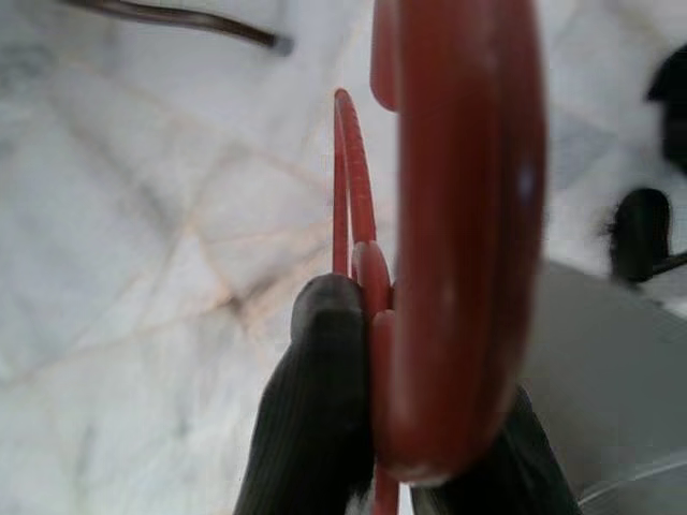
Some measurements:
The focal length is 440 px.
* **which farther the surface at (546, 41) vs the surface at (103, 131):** the surface at (103, 131)
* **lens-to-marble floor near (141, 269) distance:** 0.684 meters
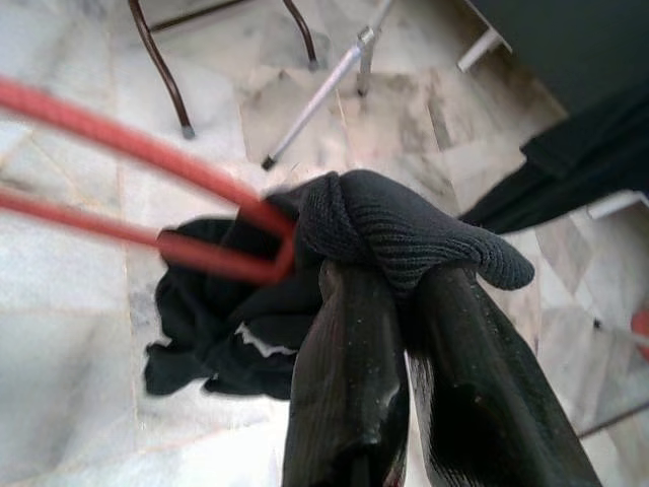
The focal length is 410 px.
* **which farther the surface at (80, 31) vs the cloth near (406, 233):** the surface at (80, 31)
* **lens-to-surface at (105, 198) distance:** 0.842 meters
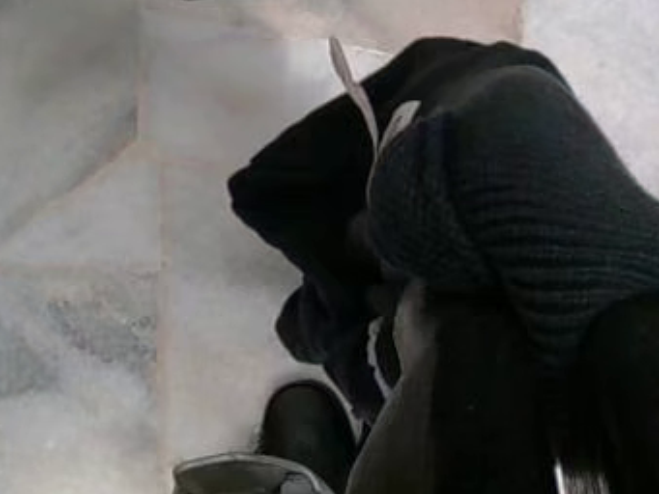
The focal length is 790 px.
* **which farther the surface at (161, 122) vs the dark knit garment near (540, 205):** the surface at (161, 122)
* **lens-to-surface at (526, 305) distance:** 0.072 meters
